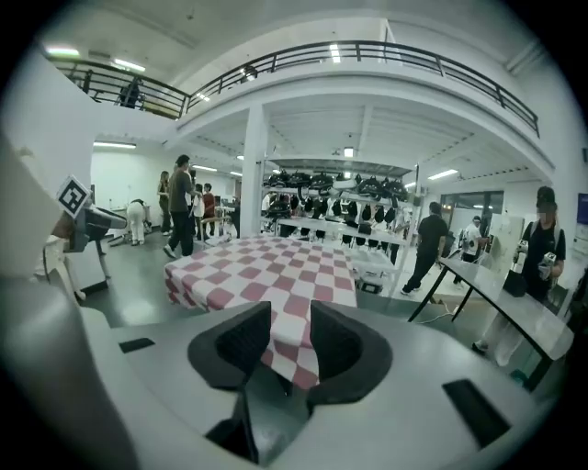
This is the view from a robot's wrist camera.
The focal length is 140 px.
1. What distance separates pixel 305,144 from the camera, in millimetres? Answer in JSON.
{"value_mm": 3443}
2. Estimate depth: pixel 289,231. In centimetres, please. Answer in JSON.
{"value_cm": 243.8}
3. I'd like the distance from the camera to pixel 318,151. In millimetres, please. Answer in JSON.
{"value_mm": 3844}
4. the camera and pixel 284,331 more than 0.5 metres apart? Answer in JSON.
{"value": false}
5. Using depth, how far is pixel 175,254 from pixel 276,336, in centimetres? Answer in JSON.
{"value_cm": 270.4}
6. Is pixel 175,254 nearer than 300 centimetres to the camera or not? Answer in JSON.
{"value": true}
